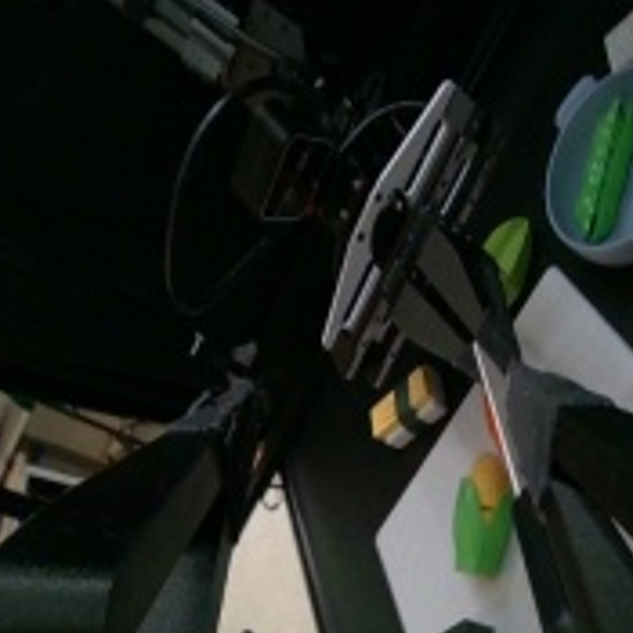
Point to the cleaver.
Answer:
(443, 302)

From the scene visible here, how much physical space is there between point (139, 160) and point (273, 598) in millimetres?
480

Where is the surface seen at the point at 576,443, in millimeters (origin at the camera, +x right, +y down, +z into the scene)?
(49, 18, 103)

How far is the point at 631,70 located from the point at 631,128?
3.6 cm

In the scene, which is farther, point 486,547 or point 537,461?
point 486,547

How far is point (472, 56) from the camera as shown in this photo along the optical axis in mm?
706

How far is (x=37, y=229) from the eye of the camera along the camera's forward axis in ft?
2.64

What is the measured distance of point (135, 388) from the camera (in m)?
0.96

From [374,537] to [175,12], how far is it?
0.43 m

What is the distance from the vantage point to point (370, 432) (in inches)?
26.77

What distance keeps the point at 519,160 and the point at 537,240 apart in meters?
0.09

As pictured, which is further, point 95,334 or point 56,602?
point 95,334

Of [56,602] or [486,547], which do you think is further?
[486,547]

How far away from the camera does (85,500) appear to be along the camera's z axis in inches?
3.58

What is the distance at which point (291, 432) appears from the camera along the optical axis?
0.82m

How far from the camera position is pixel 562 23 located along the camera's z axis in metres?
0.61

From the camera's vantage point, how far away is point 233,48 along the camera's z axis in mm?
474

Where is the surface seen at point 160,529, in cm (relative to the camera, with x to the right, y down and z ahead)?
(-2.3, 2.4, 8.6)

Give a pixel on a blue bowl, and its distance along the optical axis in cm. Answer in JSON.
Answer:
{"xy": [623, 160], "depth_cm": 46.7}
